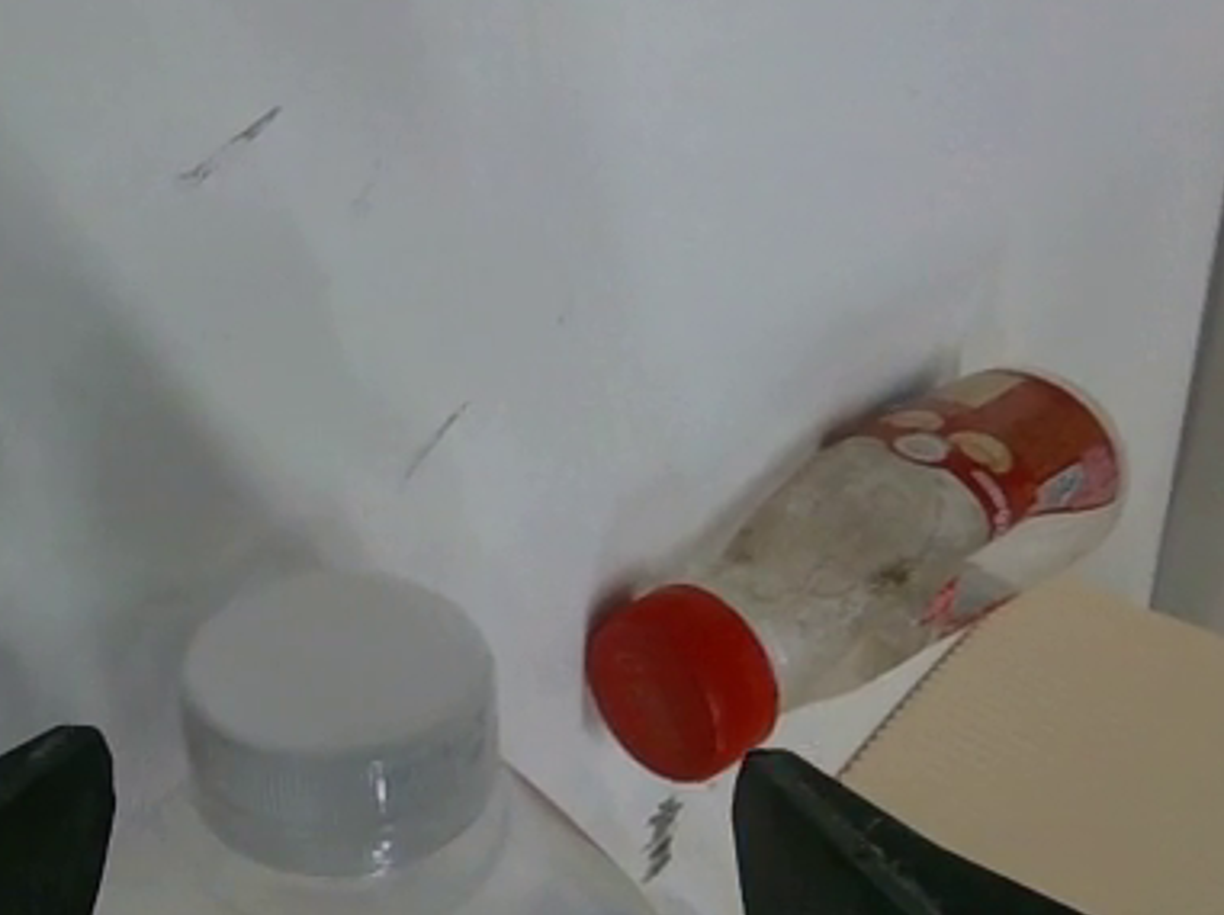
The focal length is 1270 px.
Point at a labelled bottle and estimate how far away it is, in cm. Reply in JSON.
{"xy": [975, 489], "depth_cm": 28.3}
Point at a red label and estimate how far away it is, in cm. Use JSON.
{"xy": [1026, 444], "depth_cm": 29.5}
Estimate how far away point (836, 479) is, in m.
0.285
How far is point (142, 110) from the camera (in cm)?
15.1
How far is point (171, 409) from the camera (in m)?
0.173
